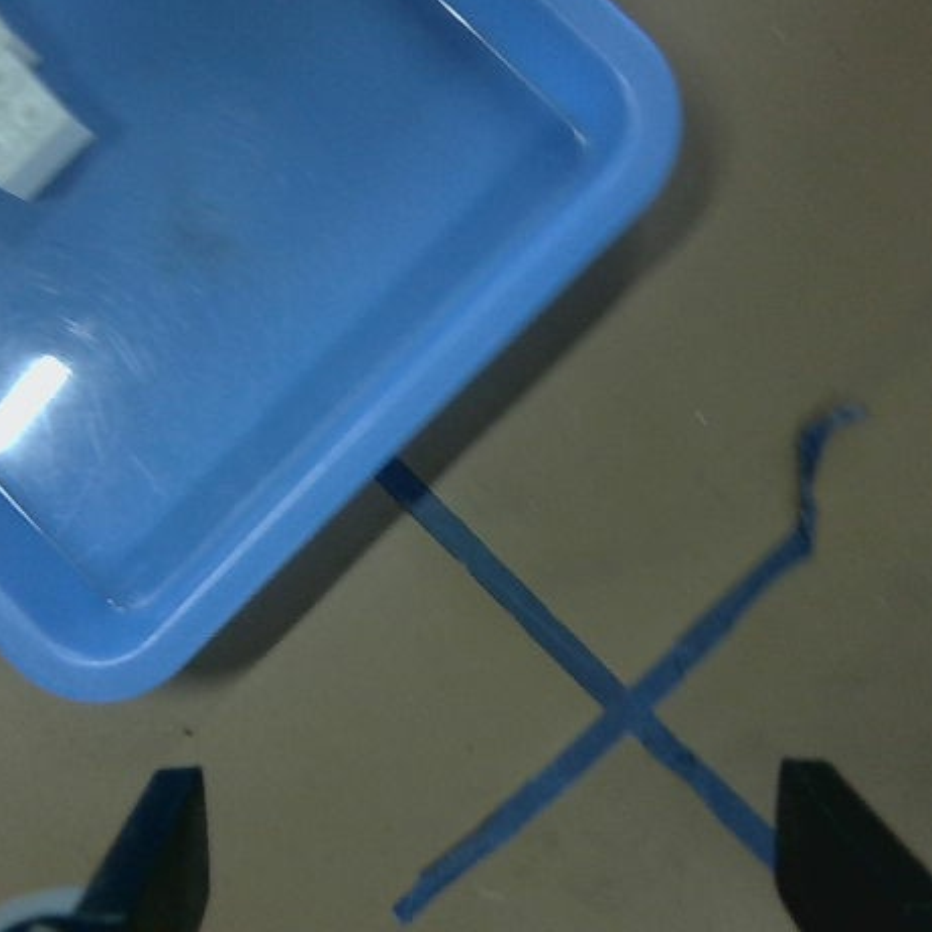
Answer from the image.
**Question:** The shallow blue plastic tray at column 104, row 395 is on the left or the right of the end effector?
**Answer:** left

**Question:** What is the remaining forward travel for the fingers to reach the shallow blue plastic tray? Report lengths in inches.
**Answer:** about 6.4 inches

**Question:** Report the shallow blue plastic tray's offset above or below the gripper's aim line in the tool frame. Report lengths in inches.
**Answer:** up 2.3 inches

